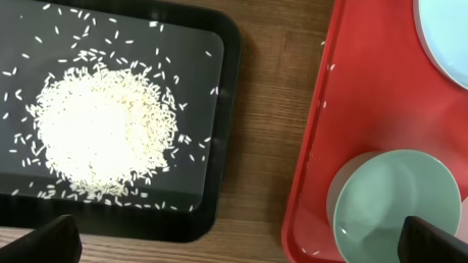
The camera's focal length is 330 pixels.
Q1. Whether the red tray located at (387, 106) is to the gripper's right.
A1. yes

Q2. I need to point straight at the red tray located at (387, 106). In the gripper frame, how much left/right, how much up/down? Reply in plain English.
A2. The in-plane displacement from the gripper axis to the red tray located at (387, 106) amounts to 0.142 m right and 0.060 m down.

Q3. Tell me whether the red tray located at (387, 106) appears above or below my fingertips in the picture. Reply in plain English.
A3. The red tray located at (387, 106) appears above the fingertips in the picture.

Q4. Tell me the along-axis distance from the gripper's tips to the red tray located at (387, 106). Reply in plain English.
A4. The red tray located at (387, 106) lies ahead of the gripper tips, along the gripper axis, by 0.222 m.

